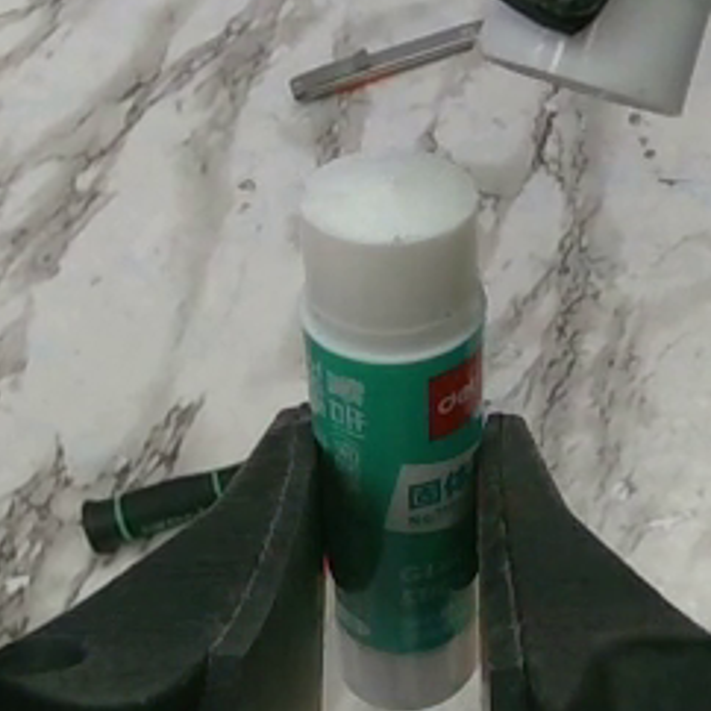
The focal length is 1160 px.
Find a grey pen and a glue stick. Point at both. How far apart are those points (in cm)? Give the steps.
Grey pen: pixel (356, 69), depth ~ 51.5 cm
Glue stick: pixel (389, 221), depth ~ 10.8 cm
Gap in the image plane ~ 10.3 cm
Depth gap = 51.5 - 10.8 = 40.7 cm
Total distance = sqrt(gap in the image plane**2 + depth gap**2) = sqrt(10.3**2 + 40.7**2) = 42.0 cm
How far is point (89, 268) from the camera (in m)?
0.49
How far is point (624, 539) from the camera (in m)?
0.38
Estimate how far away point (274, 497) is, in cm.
11.1
